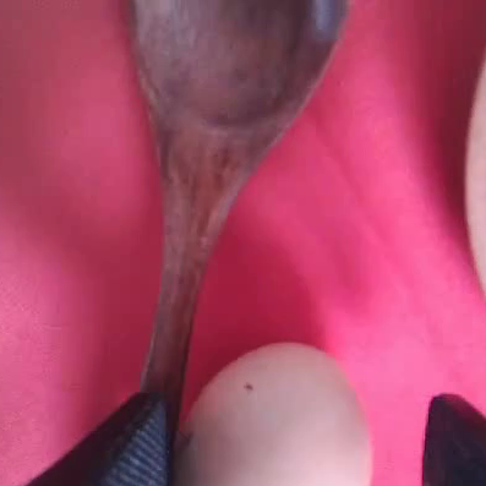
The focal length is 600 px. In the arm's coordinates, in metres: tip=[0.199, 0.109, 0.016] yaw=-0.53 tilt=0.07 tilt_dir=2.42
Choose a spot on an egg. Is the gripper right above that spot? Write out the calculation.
Egg: at (273, 470)
Spot straight below the gripper: (291, 430)
Error right in the picture: about -0.002 m
Error up in the picture: about 0.000 m
Picture right, in the arm's axes = (cos(yaw), sin(yaw)) = (cos(-0.53), sin(-0.53)) = (0.863, -0.506)
Picture up, in the arm's axes = (-sin(yaw), cos(yaw)) = (0.506, 0.863)
Move = error right * picture right + error up * picture up = -0.002 * (0.863, -0.506) + 0.000 * (0.506, 0.863) = (-0.002, 0.001) m
Target = tip + move = (0.199, 0.109) + (-0.002, 0.001) = (0.197, 0.110) m
Length of the move = sqrt((-0.002)^2 + 0.001^2) = 0.002 m
Lined up (within 0.02 m)? 0.002 < 0.02, so yes
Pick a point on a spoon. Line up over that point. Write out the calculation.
Spoon: at (200, 184)
Spot straight below the gripper: (291, 430)
Error right in the picture: about -0.020 m
Error up in the picture: about 0.045 m
Picture right, in the arm's axes = (cos(yaw), sin(yaw)) = (cos(-0.53), sin(-0.53)) = (0.863, -0.506)
Picture up, in the arm's axes = (-sin(yaw), cos(yaw)) = (0.506, 0.863)
Move = error right * picture right + error up * picture up = -0.020 * (0.863, -0.506) + 0.045 * (0.506, 0.863) = (0.006, 0.049) m
Target = tip + move = (0.199, 0.109) + (0.006, 0.049) = (0.205, 0.158) m
Length of the move = sqrt(0.006^2 + 0.049^2) = 0.049 m
Already lined up (within 0.02 m)? 0.049 >= 0.02, so no
